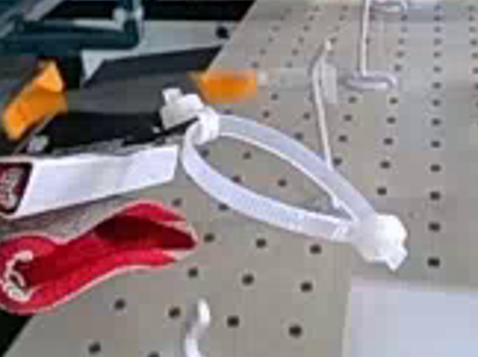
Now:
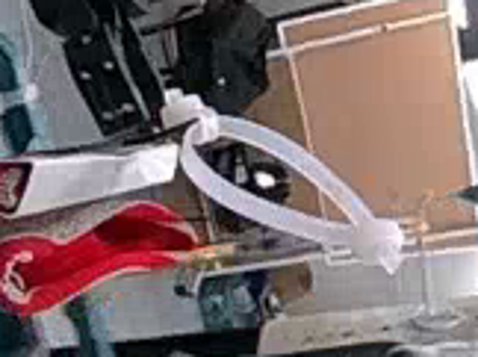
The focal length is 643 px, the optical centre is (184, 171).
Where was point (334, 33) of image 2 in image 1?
out of view
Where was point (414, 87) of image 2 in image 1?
out of view
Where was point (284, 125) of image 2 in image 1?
out of view
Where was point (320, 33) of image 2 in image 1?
out of view
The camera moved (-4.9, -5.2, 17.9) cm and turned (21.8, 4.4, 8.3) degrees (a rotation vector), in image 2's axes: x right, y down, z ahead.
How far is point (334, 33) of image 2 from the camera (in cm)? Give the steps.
Same point in image 1: out of view, so can't triangulate
Estimated depth ≈ 345.4 cm
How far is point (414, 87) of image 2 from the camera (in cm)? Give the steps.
Same point in image 1: out of view, so can't triangulate
Estimated depth ≈ 347.2 cm
